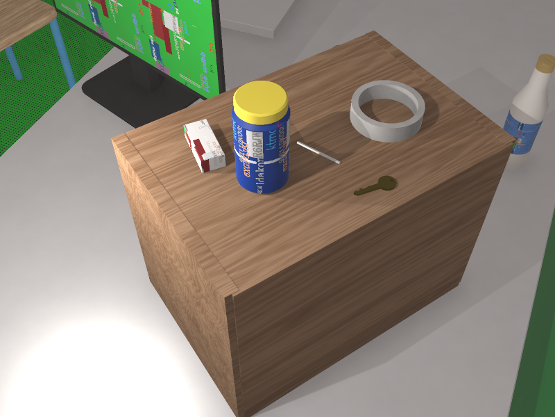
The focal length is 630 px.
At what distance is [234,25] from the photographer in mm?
1490

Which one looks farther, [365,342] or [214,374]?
[365,342]

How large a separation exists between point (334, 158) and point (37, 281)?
56.4 centimetres

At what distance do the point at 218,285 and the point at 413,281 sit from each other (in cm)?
36.0

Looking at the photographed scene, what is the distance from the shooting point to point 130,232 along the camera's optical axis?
1108 mm

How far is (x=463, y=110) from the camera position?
83.3 centimetres

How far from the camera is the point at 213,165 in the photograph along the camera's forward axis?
2.486 feet

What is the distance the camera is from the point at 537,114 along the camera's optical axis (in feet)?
3.611

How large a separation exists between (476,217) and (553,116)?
1.794 feet

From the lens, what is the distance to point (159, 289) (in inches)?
39.23

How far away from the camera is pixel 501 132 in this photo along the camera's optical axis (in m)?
0.806

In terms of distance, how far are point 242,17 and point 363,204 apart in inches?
35.56

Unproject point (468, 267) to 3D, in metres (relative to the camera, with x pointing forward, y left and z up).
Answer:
(1.059, -0.319, -0.099)

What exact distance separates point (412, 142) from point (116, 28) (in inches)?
28.62

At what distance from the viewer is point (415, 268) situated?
2.893ft

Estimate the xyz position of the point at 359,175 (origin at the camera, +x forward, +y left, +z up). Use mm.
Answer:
(758, -98, 39)

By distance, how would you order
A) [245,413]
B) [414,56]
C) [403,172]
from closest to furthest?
[403,172]
[245,413]
[414,56]

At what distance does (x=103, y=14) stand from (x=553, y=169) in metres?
0.925

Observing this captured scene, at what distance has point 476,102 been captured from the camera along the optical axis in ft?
4.370

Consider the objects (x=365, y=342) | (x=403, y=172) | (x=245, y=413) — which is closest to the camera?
(x=403, y=172)

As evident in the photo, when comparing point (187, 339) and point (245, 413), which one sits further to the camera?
point (187, 339)

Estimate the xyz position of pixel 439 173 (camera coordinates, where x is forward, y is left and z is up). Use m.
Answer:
(0.760, -0.194, 0.042)

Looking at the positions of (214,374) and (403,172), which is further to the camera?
(214,374)
